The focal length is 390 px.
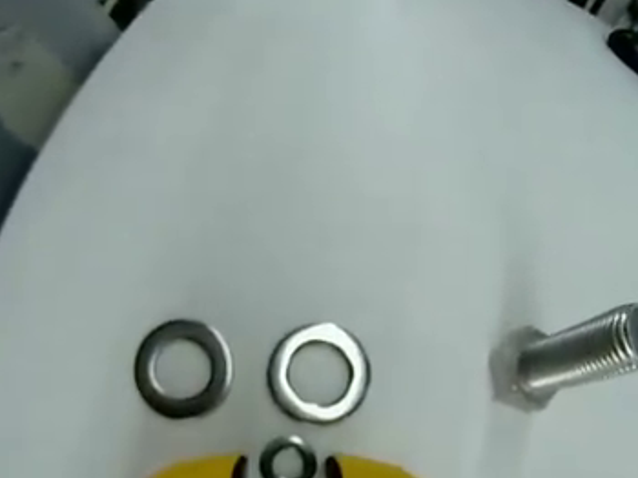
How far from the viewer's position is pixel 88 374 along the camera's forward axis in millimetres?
118

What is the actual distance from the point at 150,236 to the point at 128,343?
0.145 feet

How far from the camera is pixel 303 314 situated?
0.136 meters

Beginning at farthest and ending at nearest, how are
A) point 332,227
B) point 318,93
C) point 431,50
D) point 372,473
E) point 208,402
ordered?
1. point 431,50
2. point 318,93
3. point 332,227
4. point 208,402
5. point 372,473

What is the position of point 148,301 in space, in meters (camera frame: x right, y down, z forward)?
(-0.063, 0.023, 0.133)

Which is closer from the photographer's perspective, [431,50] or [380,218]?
[380,218]

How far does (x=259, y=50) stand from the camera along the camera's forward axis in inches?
7.88

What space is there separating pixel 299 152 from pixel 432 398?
0.114 metres

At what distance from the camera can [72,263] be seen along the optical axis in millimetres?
136

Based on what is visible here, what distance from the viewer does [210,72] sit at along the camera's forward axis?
0.622 ft

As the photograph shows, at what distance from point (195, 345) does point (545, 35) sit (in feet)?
1.147

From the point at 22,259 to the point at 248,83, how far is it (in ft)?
0.458

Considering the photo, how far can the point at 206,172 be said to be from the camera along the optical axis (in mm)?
160

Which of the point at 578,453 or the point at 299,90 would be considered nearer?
the point at 578,453

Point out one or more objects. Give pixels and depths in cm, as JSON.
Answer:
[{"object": "small washer", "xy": [288, 464], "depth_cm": 11.3}, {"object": "large washers", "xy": [181, 365], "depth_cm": 12.4}, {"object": "bolt", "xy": [576, 351], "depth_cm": 9.4}]

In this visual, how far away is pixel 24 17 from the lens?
15.6 centimetres

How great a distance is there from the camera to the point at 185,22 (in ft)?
0.697

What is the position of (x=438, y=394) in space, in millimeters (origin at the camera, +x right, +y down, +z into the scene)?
(45, 55, 128)
